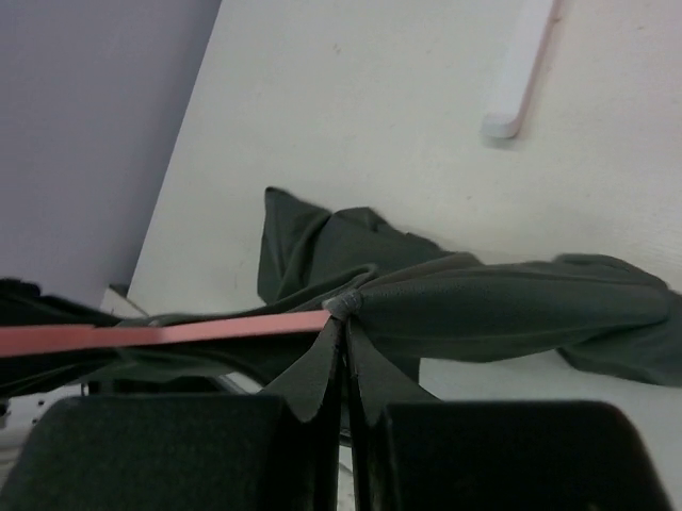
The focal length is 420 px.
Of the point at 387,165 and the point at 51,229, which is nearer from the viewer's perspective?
the point at 387,165

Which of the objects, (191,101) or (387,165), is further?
(191,101)

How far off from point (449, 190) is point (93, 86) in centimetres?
58.5

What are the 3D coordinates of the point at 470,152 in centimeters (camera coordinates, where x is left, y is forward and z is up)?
(-12.1, 41.8, 10.9)

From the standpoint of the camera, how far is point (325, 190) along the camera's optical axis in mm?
517

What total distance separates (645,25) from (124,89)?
27.88 inches

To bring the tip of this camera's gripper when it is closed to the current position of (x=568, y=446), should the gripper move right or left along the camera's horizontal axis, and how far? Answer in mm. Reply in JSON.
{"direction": "right", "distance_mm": 18}

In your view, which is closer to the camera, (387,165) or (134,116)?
(387,165)

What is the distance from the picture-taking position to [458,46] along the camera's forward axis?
0.443m

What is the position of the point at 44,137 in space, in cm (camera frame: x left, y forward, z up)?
(45.8, 62.1, 18.6)

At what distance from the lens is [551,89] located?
15.07 inches

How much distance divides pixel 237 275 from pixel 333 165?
205 mm

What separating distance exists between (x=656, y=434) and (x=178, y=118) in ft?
2.657

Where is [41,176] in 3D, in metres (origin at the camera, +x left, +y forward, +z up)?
(0.471, 0.632, 0.131)

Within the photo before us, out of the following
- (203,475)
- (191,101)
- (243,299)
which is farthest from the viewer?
(191,101)

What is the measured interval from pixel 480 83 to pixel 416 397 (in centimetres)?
41.9

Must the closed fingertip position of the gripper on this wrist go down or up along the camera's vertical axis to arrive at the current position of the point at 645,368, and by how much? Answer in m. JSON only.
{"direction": "down", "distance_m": 0.058}

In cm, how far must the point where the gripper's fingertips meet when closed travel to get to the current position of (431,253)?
27.4

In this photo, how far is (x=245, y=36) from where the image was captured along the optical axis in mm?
658

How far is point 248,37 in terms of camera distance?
0.653 meters

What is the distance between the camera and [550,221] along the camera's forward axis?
367 millimetres

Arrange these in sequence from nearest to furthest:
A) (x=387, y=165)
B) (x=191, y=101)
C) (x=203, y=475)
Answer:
(x=203, y=475) → (x=387, y=165) → (x=191, y=101)

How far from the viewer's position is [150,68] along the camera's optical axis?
702 millimetres

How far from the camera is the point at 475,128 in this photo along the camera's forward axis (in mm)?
419

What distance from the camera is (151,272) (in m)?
0.709

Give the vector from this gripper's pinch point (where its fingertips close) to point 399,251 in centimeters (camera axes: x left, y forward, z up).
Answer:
(-5.1, 27.4, 2.8)

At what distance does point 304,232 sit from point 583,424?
0.469 meters
